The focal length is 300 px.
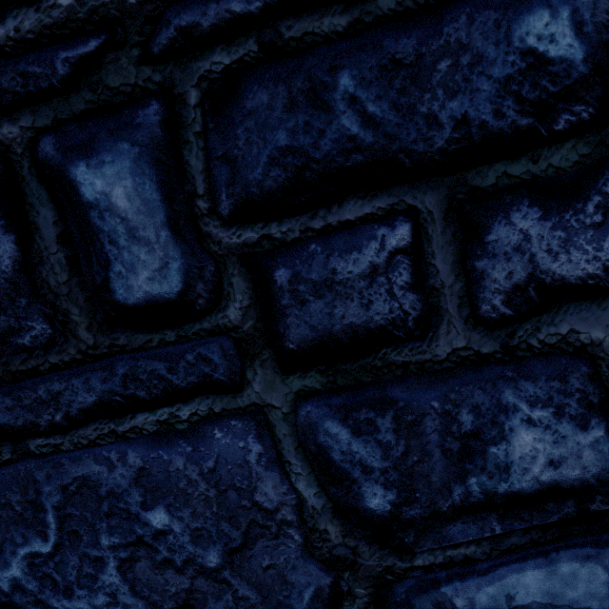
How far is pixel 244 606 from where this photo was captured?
35.3 inches

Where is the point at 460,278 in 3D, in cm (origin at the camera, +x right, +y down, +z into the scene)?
(41, -7, 81)

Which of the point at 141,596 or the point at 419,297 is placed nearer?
the point at 419,297

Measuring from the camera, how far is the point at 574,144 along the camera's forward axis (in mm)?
773

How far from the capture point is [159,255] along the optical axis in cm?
81

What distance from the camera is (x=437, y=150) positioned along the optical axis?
0.78 m

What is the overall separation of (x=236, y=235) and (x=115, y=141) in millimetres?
389

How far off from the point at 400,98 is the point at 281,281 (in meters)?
0.55

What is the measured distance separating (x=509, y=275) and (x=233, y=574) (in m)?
1.15

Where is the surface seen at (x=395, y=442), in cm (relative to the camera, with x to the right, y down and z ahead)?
(25, 39, 85)

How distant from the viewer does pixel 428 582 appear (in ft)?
2.90

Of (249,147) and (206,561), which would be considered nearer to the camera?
(249,147)

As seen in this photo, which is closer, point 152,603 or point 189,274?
point 189,274

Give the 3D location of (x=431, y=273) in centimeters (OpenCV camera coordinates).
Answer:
(34, -8, 81)

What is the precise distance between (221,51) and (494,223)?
0.82 metres

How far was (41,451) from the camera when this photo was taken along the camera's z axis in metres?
0.86

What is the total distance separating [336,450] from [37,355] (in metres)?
0.86

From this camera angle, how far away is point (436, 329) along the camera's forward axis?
819 mm

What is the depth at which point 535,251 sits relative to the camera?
0.80 m

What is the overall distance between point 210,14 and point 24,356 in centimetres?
102

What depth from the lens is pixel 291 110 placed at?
77 cm
